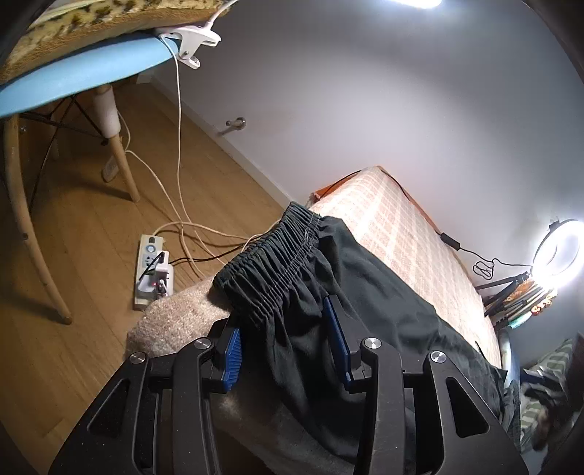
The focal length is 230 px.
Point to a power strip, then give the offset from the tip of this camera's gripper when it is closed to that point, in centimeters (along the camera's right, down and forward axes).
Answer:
(152,270), offset (-26.6, 2.1, 25.3)

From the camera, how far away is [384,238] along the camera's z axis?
0.859 ft

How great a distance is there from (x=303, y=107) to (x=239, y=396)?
28.33 inches

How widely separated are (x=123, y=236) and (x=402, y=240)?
56.3cm

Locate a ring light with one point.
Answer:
[558,252]

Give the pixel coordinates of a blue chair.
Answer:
(73, 80)

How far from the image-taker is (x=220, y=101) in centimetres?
72.4

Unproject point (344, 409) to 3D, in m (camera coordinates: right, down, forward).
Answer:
(0.028, 0.081, 0.084)

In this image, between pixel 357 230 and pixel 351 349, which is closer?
pixel 351 349

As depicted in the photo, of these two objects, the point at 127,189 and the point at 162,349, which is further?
the point at 127,189

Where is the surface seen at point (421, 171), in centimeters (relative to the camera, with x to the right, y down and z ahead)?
(37.2, -19.7, 52.3)

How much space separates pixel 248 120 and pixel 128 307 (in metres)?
0.693

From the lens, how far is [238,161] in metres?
0.802

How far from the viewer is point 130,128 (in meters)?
0.595

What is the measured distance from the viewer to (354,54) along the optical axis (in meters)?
0.454

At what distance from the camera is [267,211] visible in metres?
0.748

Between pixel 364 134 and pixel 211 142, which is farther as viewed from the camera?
pixel 211 142

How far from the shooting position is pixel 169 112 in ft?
2.489

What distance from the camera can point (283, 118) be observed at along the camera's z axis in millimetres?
655

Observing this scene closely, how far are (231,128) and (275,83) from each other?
246mm

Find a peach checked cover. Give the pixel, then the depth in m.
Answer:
(412, 238), 0.337 m
